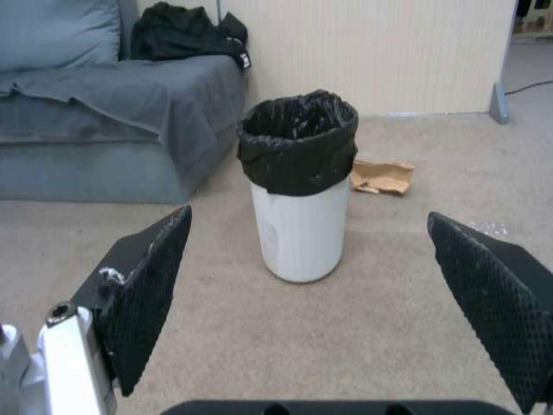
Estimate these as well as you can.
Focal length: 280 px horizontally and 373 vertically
Hey, which is nearer the camera, the point at (412, 138) or the point at (85, 212)?

point at (85, 212)

Now find how far the point at (444, 138) is from the point at (201, 270). (Unit: cm) Just the number.

105.2

How far is the point at (180, 340) from me, looking through this camera? (Unit: cm) Just the number.

53.3

I want to know how far the point at (444, 138) is from the camera. (Unit: cm) Just the number.

116.1

What's nearer the camera in this picture, the point at (27, 104) or the point at (258, 187)?

point at (258, 187)

distance from camera to the point at (201, 270)? (Unit: cm) Just the number.

68.0

